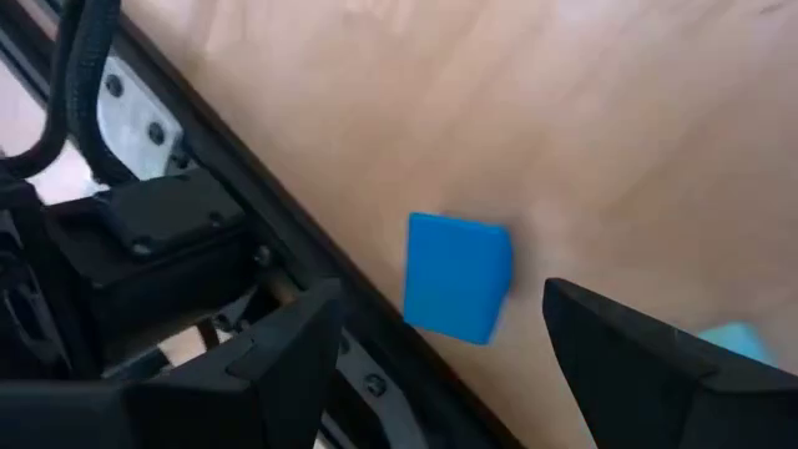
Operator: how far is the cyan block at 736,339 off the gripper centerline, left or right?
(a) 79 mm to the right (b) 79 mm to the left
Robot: a
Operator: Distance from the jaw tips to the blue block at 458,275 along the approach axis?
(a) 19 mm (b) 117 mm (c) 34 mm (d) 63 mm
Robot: a
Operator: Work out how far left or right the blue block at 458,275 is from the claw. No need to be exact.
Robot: 7 mm to the right
